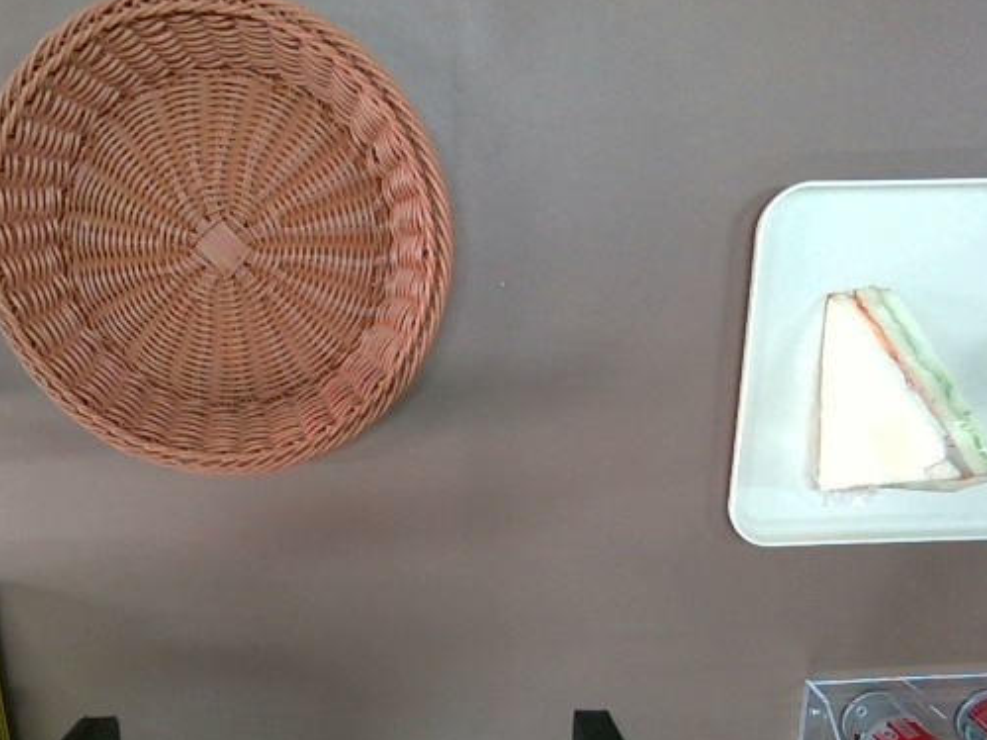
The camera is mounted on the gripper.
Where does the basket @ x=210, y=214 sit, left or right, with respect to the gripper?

left

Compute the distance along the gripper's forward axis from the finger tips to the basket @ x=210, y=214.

374 millimeters

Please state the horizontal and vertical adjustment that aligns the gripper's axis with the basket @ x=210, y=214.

left 111 millimeters and up 145 millimeters

